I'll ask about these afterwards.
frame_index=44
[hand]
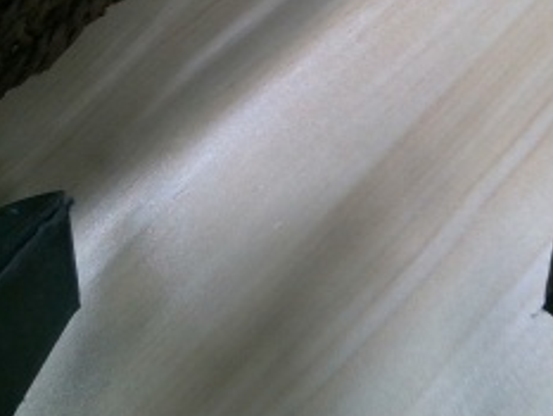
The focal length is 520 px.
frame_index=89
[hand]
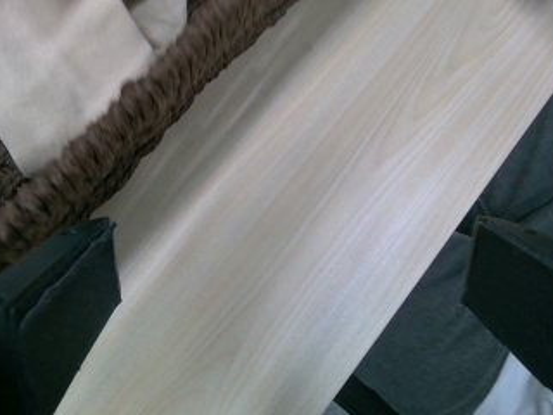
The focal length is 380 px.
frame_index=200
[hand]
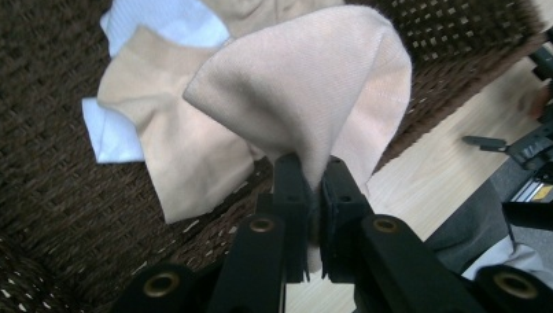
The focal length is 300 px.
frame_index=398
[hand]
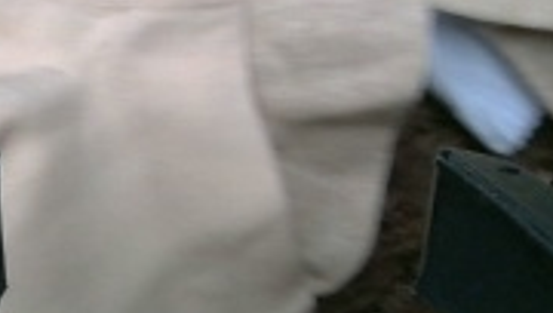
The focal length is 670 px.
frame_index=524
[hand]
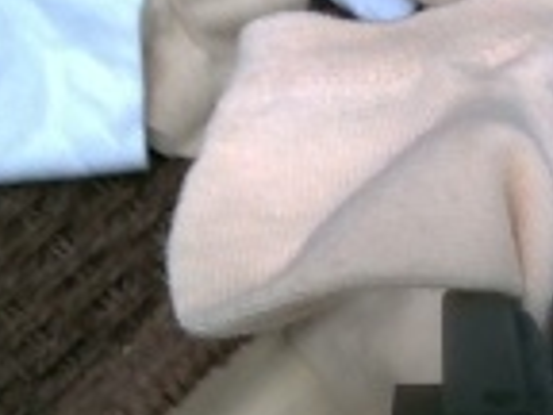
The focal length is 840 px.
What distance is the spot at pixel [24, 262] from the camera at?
0.294 meters
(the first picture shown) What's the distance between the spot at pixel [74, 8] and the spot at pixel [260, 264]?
0.071 meters
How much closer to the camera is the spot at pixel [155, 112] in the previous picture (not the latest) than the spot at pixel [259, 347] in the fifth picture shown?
0.154 meters
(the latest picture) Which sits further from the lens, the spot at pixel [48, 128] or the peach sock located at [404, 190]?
The spot at pixel [48, 128]
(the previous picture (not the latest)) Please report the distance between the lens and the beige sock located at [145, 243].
0.152 meters
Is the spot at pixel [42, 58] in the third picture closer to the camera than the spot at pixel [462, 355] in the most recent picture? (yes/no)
No
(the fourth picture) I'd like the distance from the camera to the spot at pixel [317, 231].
0.178 meters
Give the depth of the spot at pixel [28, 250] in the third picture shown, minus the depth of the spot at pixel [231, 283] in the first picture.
0.095 meters
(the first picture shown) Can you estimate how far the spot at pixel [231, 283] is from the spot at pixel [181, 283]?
0.012 meters
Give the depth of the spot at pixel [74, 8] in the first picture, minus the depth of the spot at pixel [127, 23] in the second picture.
-0.064 meters
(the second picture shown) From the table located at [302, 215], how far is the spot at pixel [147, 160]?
0.095 meters
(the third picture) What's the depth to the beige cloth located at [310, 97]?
0.094 meters
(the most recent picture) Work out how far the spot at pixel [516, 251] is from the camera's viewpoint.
0.121 meters
